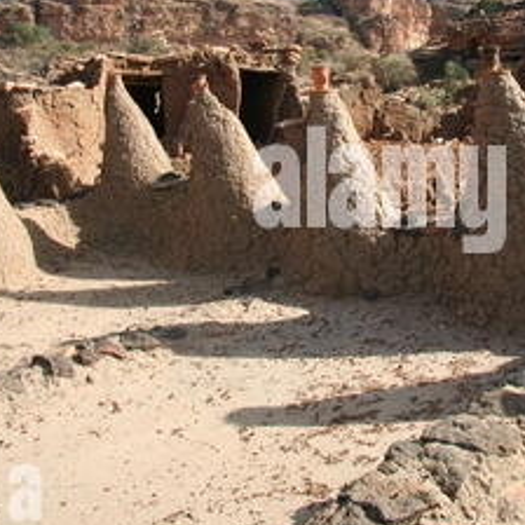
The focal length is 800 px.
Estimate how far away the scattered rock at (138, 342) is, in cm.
650.6
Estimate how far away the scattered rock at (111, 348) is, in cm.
626.2
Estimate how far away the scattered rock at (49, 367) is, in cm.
591.0
